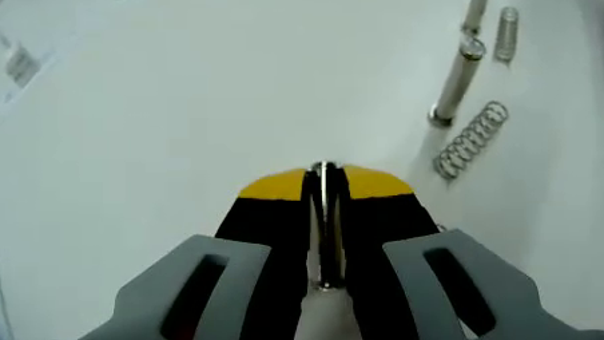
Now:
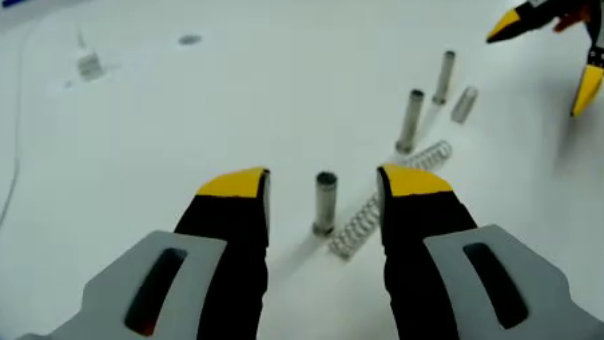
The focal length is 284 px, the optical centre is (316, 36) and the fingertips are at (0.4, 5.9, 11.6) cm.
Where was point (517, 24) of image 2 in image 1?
out of view
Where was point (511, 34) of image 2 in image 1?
out of view
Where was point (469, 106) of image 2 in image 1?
[514, 36]
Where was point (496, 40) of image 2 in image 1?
out of view
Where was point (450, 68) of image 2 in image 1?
out of view
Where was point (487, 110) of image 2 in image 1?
[532, 38]
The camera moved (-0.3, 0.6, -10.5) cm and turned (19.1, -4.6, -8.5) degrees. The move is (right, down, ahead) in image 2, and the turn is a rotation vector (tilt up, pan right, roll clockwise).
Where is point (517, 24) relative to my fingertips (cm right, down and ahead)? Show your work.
Same point in image 1: out of view, so can't triangulate
Depth by eye: about 25.2 cm
Right of the camera: about 21.8 cm
Down from the camera: about -1.3 cm
From the fingertips = (right, down, depth) - fingertips = (21.8, -1.3, 25.2) - (0.4, 5.9, 11.6) = (21.4, -7.2, 13.6) cm
Would closing now pinch that exact spot? no
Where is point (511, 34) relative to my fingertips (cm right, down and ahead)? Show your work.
Same point in image 1: out of view, so can't triangulate
Depth by eye: about 25.8 cm
Right of the camera: about 21.2 cm
Down from the camera: about -0.2 cm
From the fingertips = (right, down, depth) - fingertips = (21.2, -0.2, 25.8) - (0.4, 5.9, 11.6) = (20.8, -6.1, 14.2) cm
Would closing now pinch that exact spot? no
